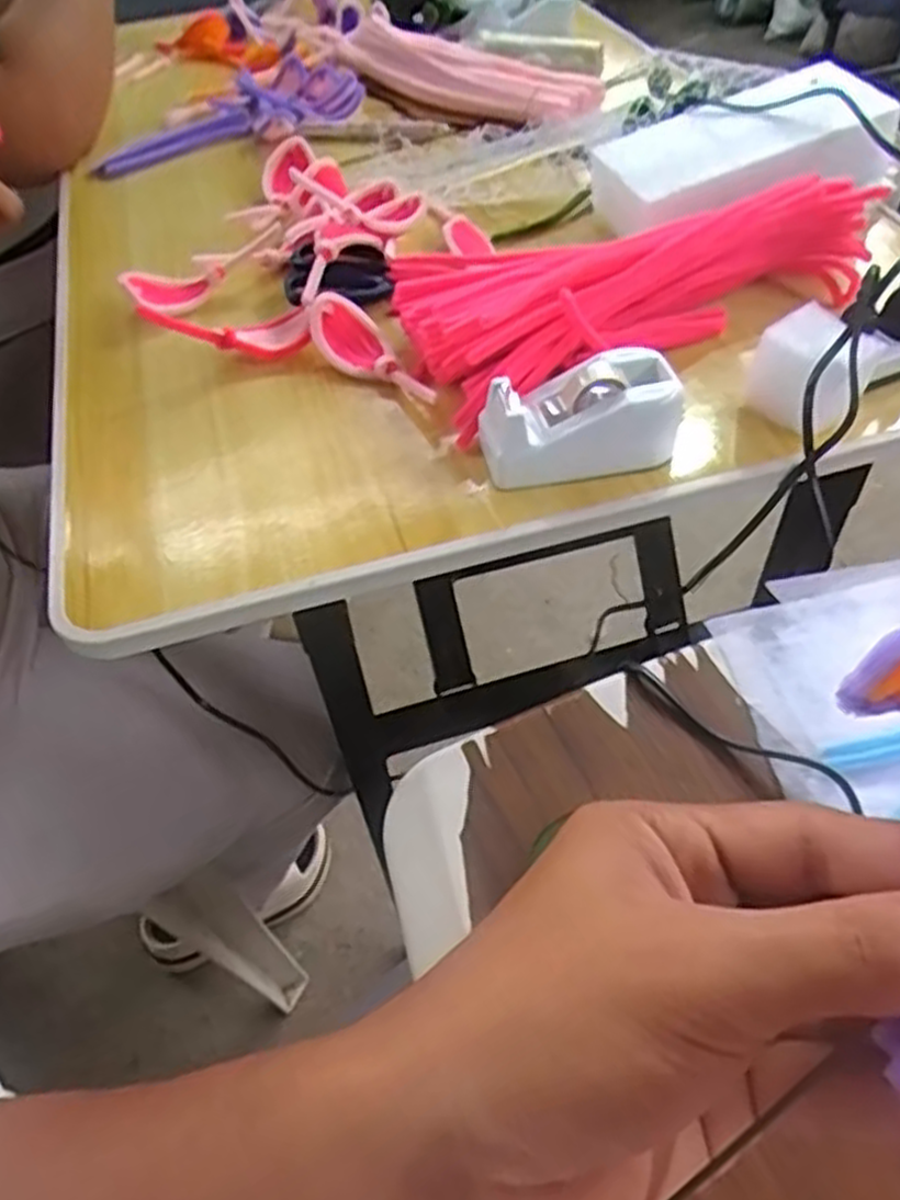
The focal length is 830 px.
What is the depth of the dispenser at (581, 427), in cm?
44.6
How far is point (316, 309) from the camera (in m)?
0.574
